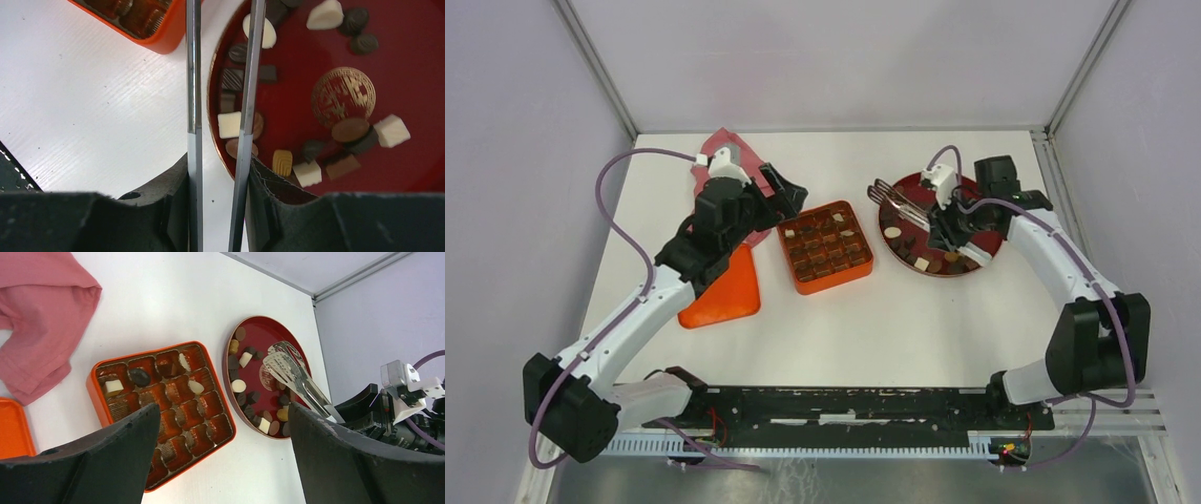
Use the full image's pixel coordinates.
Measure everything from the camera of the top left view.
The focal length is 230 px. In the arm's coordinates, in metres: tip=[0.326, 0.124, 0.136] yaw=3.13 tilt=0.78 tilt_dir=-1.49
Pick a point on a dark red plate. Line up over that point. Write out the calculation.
Dark red plate: at (419, 63)
Going straight down, the gripper lands at: (228, 130)
Error right in the image ≈ 0.206 m
Error up in the image ≈ 0.073 m
Image right, in the arm's axes = (cos(yaw), sin(yaw)) = (cos(3.13), sin(3.13)) = (-1.000, 0.012)
Image up, in the arm's axes = (-sin(yaw), cos(yaw)) = (-0.012, -1.000)
Move = error right × image right + error up × image up = 0.206 × (-1.000, 0.012) + 0.073 × (-0.012, -1.000) = (-0.207, -0.071) m
New position = tip + move = (0.326, 0.124) + (-0.207, -0.071) = (0.119, 0.053) m
Distance to move = √((-0.207)² + (-0.071)²) = 0.219 m
Already lined up (within 0.02 m)? 0.219 ≥ 0.02, so no
